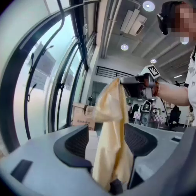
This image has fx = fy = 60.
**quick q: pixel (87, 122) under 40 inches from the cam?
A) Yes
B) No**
B)

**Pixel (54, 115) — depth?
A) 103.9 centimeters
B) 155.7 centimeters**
A)

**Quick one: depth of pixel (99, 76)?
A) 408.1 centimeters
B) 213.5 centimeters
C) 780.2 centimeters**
A)

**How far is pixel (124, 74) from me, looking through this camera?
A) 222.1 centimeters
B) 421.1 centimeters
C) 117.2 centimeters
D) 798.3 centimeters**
B)

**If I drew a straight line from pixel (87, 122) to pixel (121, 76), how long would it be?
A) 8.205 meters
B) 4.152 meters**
B)

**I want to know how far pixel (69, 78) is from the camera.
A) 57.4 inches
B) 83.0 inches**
A)

